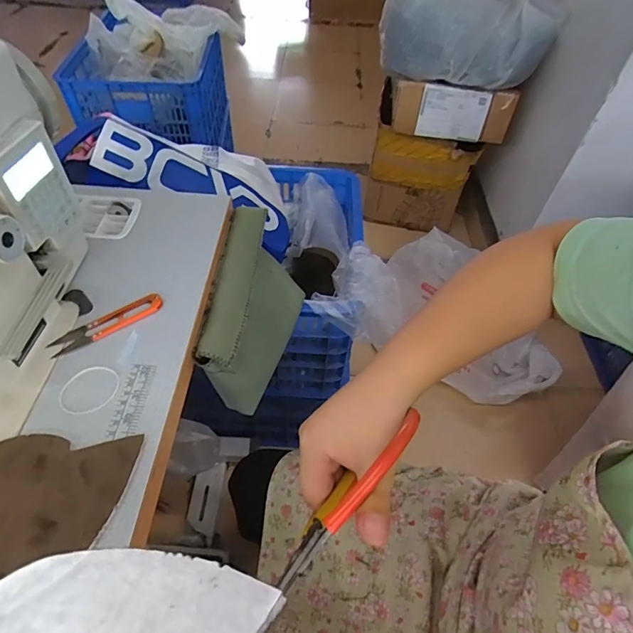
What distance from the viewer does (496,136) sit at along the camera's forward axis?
1.463 m

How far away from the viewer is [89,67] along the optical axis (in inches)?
52.60

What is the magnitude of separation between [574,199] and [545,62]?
0.486 m

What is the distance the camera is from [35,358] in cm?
42.0

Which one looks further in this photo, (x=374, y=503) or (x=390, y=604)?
(x=390, y=604)

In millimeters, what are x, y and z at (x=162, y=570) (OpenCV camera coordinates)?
(-81, 133, 219)

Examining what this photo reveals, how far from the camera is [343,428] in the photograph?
286 millimetres

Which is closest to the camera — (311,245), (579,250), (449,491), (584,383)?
(579,250)

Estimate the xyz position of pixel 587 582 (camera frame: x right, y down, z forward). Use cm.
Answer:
(15.0, 14.7, 23.1)

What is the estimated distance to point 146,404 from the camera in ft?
1.300

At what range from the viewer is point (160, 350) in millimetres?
435

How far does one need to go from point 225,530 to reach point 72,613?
89.1cm

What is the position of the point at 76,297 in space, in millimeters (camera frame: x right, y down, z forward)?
(-270, -21, 470)

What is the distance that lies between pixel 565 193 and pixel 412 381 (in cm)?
118.2

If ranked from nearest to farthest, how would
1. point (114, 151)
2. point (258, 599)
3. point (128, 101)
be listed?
1. point (258, 599)
2. point (114, 151)
3. point (128, 101)

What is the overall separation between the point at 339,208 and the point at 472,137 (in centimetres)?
79.0

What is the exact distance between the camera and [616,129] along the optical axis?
1066 mm

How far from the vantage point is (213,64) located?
1403 mm

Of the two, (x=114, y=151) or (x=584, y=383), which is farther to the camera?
(x=584, y=383)

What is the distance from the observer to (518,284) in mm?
345

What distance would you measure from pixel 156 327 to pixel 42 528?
20.0cm

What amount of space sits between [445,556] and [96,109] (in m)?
1.391

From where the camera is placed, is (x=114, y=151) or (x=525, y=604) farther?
(x=114, y=151)
